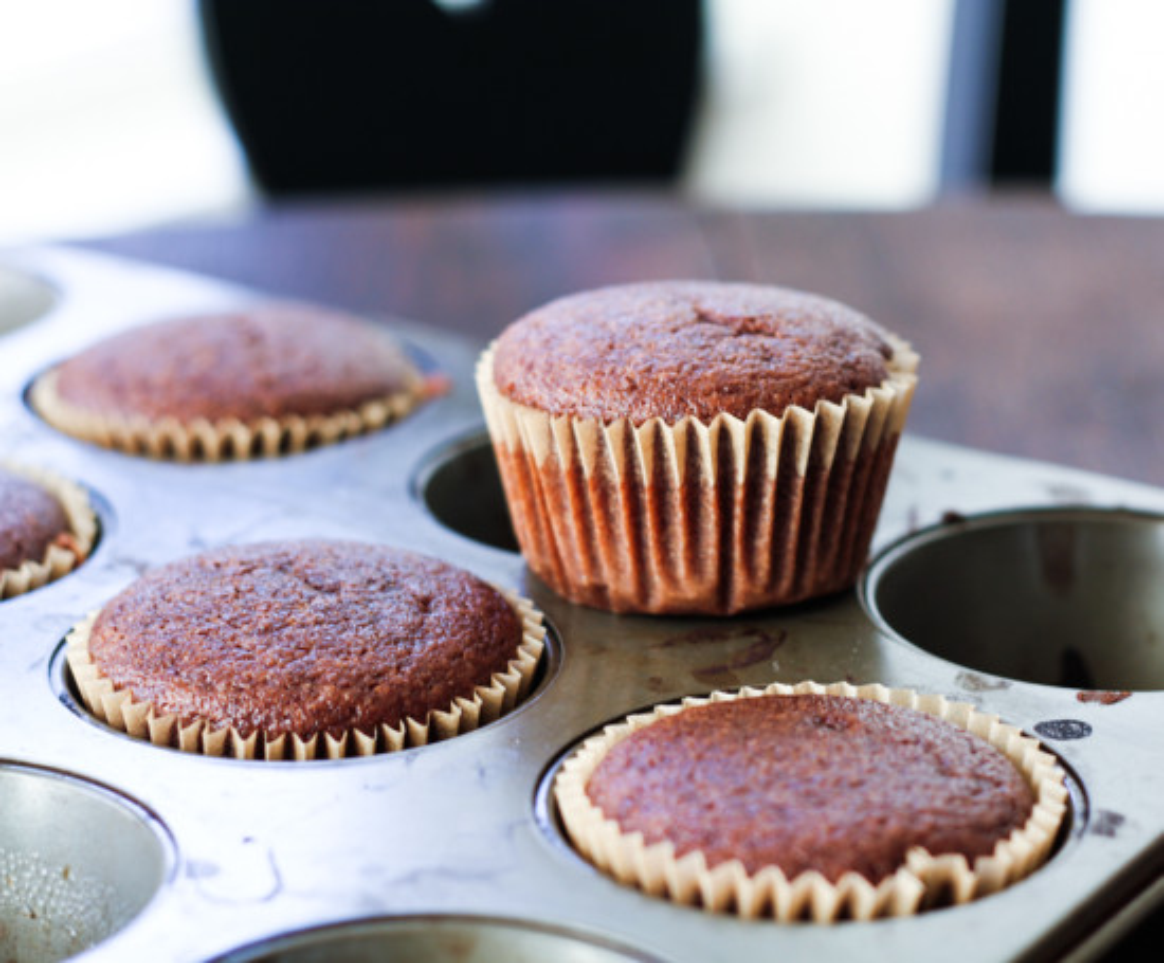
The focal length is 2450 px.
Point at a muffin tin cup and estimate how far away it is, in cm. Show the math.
Position in the image: (813, 885)
Opposite edges: (572, 839), (1063, 818)
Apparent size = sqrt((1063 - 572)^2 + (839 - 818)^2) = 491 px
True size ≈ 6.5 cm
Distance = focal length * true size / apparent size = 2450 * 6.5 / 491 = 32.4 cm
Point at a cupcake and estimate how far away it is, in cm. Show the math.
Position in the image: (813, 803)
Opposite edges: (555, 794), (1063, 803)
Apparent size = sqrt((1063 - 555)^2 + (803 - 794)^2) = 508 px
True size ≈ 7.0 cm
Distance = focal length * true size / apparent size = 2450 * 7.0 / 508 = 33.8 cm
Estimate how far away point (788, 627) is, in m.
0.41
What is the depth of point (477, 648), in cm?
38.8
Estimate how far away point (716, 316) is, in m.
0.42
